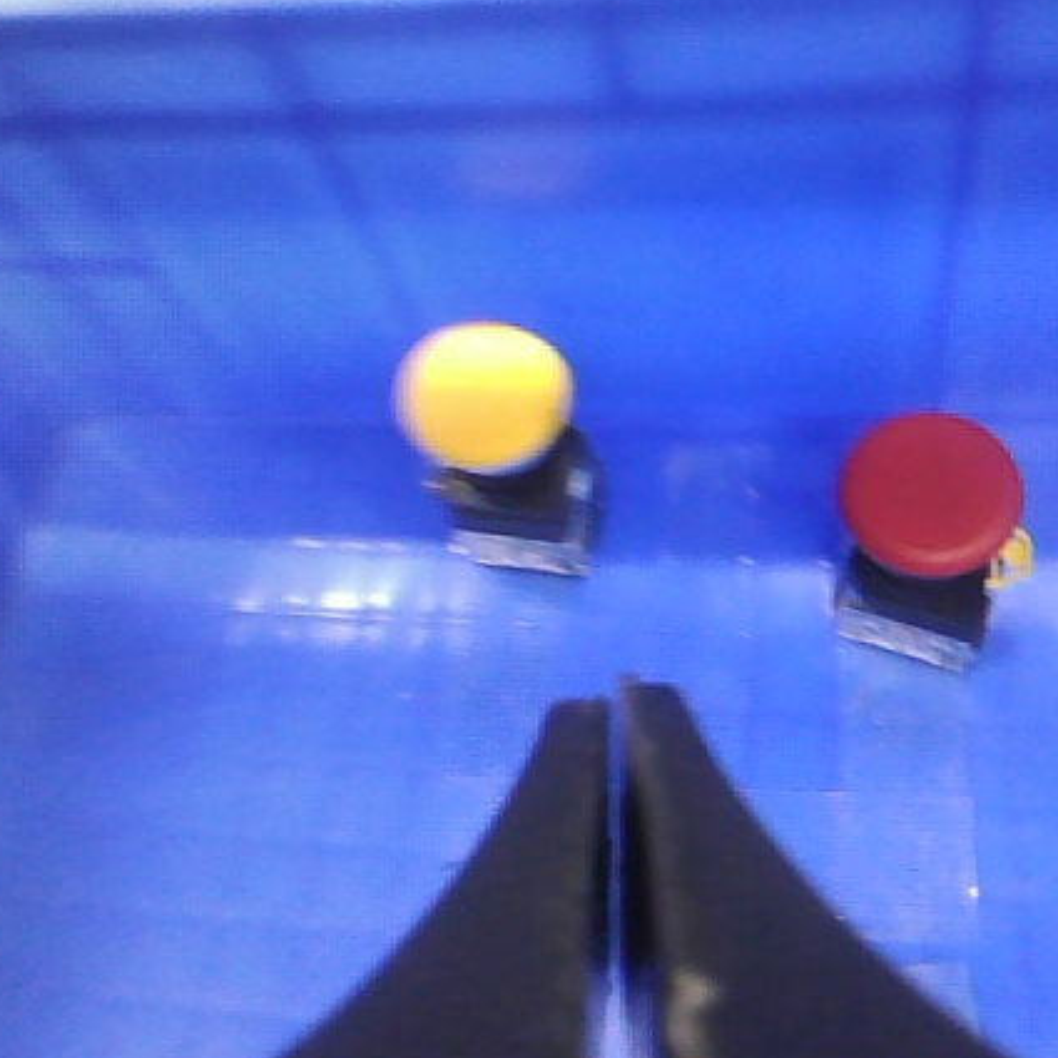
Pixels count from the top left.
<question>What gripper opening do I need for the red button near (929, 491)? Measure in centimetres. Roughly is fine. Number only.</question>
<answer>4</answer>
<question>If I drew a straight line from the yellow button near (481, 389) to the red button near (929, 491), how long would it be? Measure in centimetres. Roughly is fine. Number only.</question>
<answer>10</answer>
